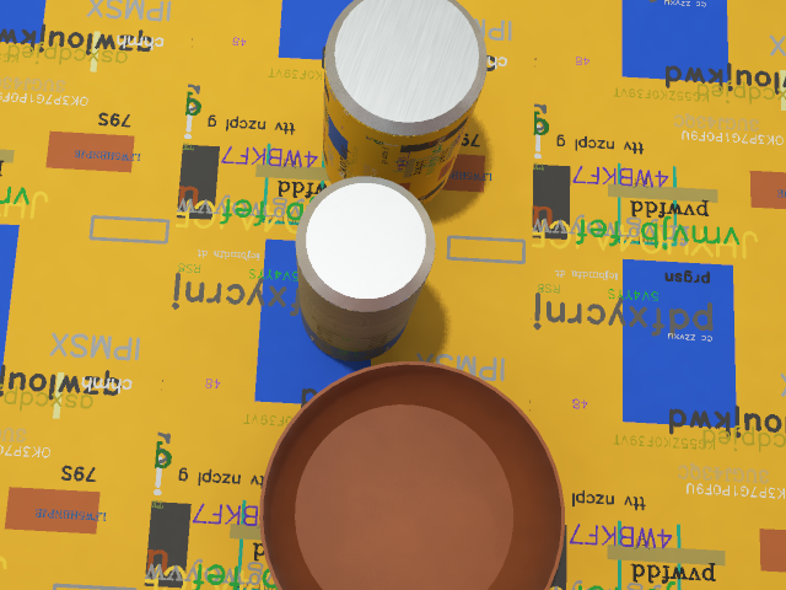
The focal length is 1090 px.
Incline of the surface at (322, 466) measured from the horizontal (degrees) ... 0 degrees
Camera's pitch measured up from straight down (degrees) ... 13 degrees
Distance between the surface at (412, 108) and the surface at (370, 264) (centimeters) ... 7.0 cm
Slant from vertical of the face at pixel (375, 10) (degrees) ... 90 degrees
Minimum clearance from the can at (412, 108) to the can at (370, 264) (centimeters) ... 2.3 cm
